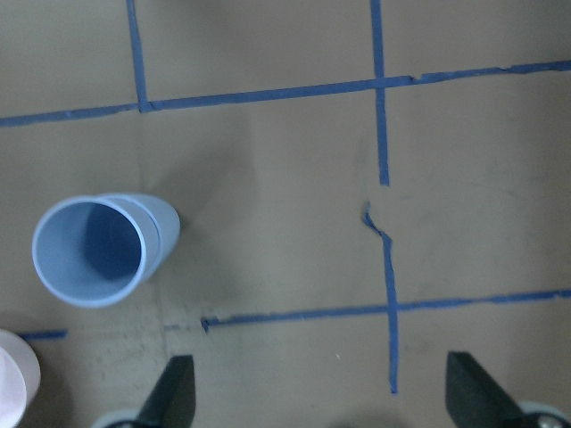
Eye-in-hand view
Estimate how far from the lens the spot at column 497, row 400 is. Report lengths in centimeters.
11.3 centimeters.
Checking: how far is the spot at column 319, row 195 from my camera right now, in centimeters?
43.0 centimeters.
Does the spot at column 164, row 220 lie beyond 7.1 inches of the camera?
Yep.
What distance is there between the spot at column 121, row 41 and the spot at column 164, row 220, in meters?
0.196 meters.
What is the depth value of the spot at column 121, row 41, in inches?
16.3 inches.
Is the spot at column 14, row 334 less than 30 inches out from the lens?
Yep.
